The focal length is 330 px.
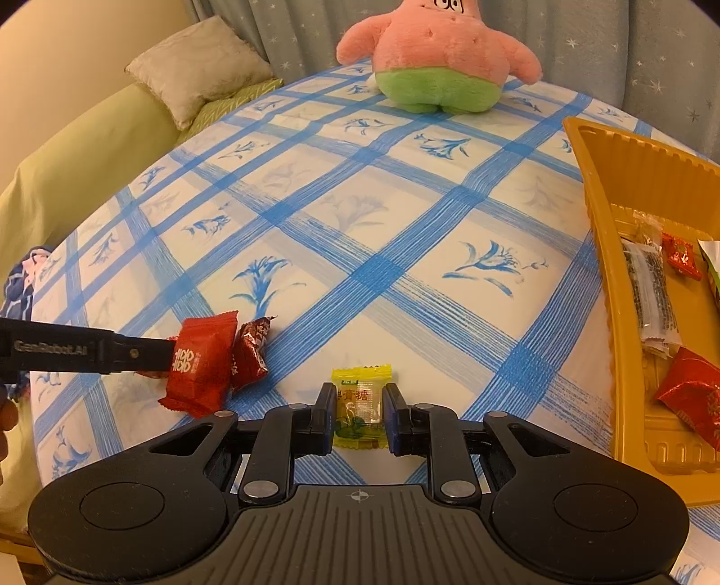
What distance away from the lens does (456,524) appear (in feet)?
0.15

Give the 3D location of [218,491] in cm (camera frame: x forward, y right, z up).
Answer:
(5.4, -2.7, -3.4)

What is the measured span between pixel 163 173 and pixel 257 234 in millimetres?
281

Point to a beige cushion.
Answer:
(197, 67)

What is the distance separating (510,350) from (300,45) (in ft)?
3.92

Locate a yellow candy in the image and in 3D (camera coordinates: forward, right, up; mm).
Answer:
(360, 405), at (139, 0, -40)

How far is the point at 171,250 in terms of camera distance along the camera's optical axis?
0.948 ft

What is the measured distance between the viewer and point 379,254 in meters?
0.24

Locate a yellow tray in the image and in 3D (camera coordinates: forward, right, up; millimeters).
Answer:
(603, 251), at (129, 117, 29)

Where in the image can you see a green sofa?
[81,152]

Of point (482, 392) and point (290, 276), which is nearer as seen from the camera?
point (482, 392)

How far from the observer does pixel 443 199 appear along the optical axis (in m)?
0.26

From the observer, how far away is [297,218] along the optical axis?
277 millimetres

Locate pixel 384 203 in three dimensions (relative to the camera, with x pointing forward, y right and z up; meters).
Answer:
(0.270, 0.021, 0.089)

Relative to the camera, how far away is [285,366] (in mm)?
195

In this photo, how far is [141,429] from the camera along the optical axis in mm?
182

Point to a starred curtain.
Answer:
(630,40)

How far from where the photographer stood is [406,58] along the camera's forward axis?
0.29 m

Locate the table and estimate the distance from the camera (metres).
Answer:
[383,251], 0.237 metres

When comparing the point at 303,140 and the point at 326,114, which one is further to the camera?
the point at 326,114

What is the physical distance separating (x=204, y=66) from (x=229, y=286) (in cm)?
113.0

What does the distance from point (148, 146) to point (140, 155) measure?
4.5 centimetres

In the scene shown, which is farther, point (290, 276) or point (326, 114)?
point (326, 114)
